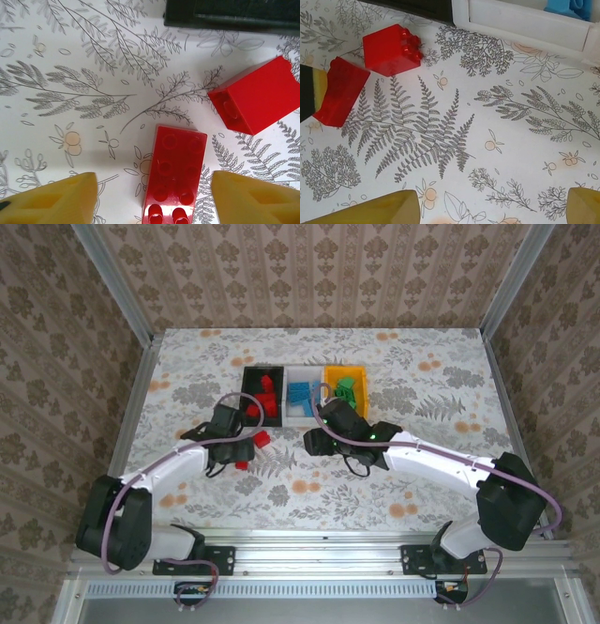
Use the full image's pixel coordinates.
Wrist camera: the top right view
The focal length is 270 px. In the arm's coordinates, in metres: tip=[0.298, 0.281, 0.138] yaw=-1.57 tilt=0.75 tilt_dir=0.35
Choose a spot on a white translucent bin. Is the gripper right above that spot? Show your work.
White translucent bin: at (529, 18)
Spot straight below the gripper: (540, 182)
Offset right in the image ≈ 0.005 m (as if seen from straight overhead; perspective puts the point's pixel left of the landing spot)
Offset up in the image ≈ 0.113 m
Image right, in the arm's axes = (cos(yaw), sin(yaw)) = (cos(-1.57), sin(-1.57)) = (0.001, -1.000)
Image up, in the arm's axes = (-sin(yaw), cos(yaw)) = (1.000, 0.001)
Move = offset right × image right + offset up × image up = 0.005 × (0.001, -1.000) + 0.113 × (1.000, 0.001) = (0.113, -0.005) m
New position = tip + move = (0.298, 0.281) + (0.113, -0.005) = (0.411, 0.276) m
Distance to move = √(0.113² + (-0.005)²) = 0.113 m
Lined up (within 0.02 m)? 0.113 ≥ 0.02, so no
